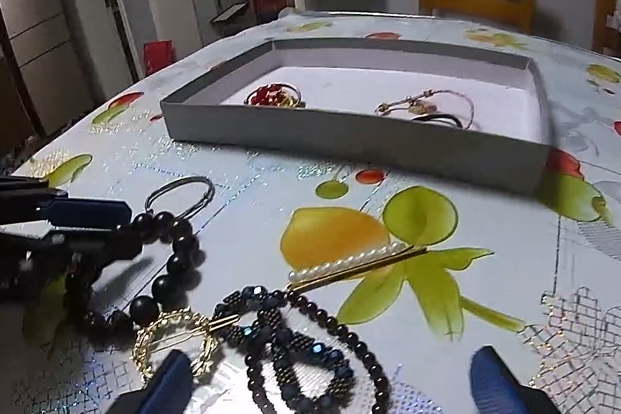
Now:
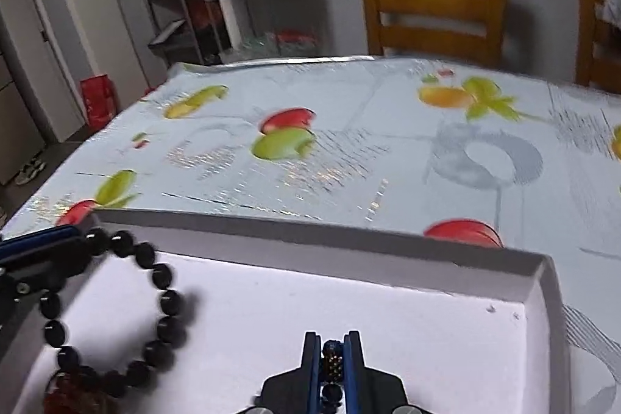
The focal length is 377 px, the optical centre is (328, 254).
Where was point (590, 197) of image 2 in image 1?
[565, 78]
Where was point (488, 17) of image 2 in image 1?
[519, 20]
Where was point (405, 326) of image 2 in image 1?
[465, 87]
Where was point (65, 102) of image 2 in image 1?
[119, 66]
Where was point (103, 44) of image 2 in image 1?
[170, 14]
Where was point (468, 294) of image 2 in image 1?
[495, 82]
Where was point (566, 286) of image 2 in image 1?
[547, 95]
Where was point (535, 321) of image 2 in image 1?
[528, 85]
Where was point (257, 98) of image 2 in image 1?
[358, 28]
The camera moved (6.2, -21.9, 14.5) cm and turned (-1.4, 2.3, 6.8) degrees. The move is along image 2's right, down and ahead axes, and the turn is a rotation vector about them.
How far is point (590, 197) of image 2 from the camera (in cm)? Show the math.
Same point in image 1: (565, 78)
Lens distortion: too large to triangulate
Depth ≈ 22.1 cm
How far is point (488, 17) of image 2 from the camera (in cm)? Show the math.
Same point in image 1: (519, 20)
Lens distortion: too large to triangulate
Depth ≈ 75.7 cm
